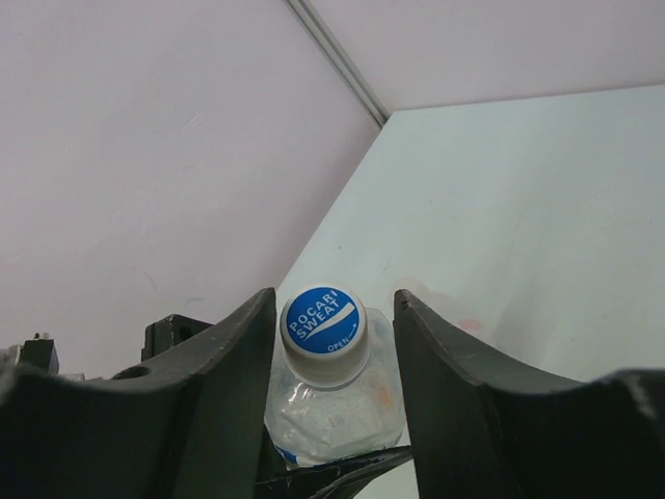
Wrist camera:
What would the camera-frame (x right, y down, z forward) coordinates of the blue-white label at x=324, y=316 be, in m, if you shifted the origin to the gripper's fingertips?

(-0.003, 0.007, 0.004)

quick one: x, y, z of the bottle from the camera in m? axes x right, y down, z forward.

(0.000, 0.067, 0.182)

